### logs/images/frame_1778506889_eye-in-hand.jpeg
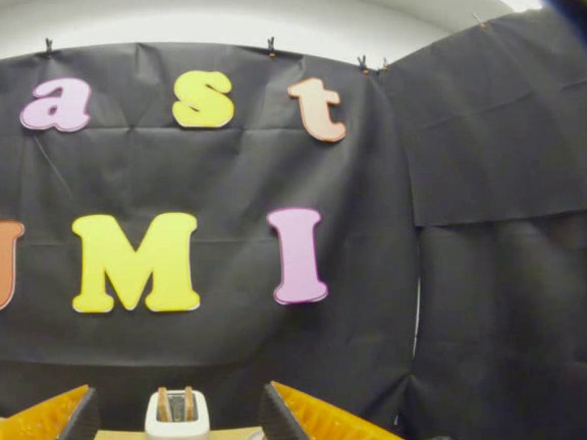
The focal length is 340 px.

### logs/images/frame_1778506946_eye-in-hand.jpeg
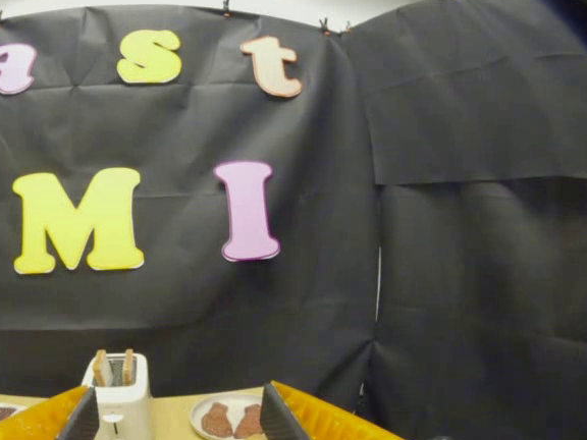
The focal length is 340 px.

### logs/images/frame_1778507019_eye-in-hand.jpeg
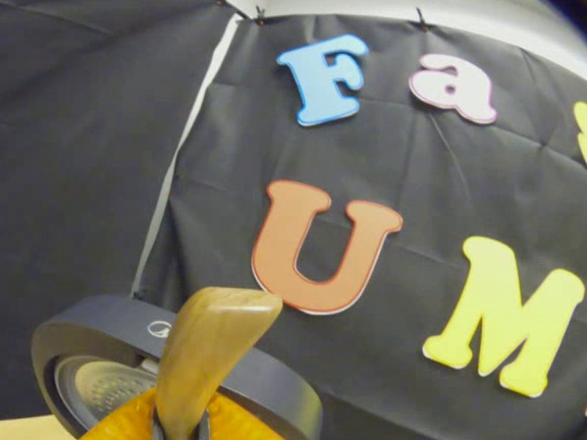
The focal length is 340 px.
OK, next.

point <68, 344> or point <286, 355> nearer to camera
point <68, 344>
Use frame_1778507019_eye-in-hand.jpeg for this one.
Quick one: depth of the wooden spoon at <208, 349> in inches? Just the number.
3.6
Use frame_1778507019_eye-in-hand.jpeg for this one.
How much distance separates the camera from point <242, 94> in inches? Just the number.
34.8
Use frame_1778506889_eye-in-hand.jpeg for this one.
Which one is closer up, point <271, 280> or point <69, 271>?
point <69, 271>
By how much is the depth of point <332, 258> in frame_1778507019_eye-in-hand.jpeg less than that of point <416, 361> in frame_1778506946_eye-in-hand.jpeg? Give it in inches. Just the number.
7.3
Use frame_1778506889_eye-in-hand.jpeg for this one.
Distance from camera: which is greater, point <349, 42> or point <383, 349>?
point <349, 42>
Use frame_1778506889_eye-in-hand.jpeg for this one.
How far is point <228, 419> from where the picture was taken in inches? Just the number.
31.1
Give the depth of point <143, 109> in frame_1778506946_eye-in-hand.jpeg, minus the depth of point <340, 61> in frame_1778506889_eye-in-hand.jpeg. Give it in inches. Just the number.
-21.4
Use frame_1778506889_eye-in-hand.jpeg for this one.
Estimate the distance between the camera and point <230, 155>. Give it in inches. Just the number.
41.0
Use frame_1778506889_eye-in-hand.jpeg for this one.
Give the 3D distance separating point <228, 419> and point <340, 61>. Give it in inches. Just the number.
66.3
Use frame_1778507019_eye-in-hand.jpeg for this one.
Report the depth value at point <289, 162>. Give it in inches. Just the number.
31.8
